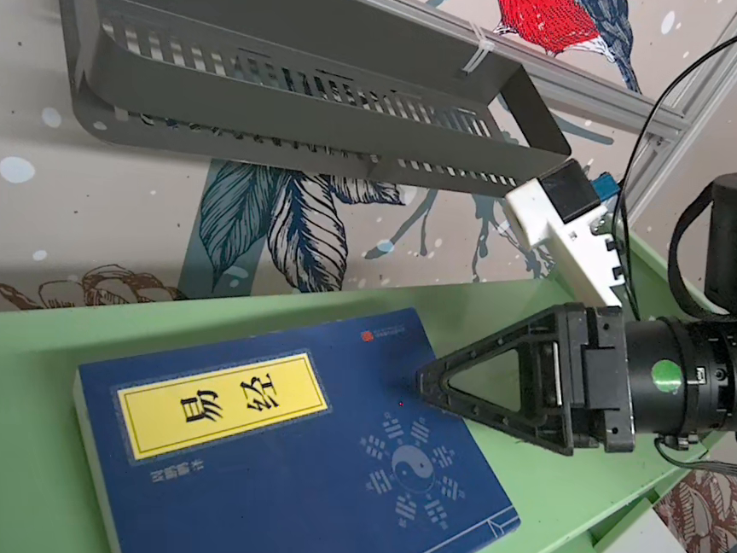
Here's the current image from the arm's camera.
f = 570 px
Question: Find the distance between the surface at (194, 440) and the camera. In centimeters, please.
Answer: approximately 25.2 cm

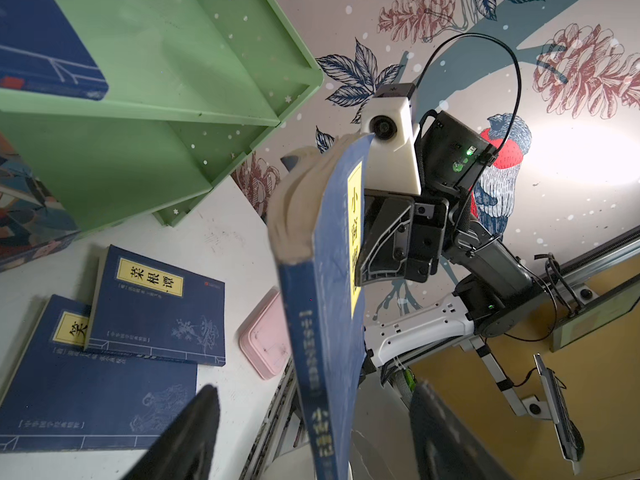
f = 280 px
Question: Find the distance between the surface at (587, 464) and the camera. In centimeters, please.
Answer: approximately 92.8 cm

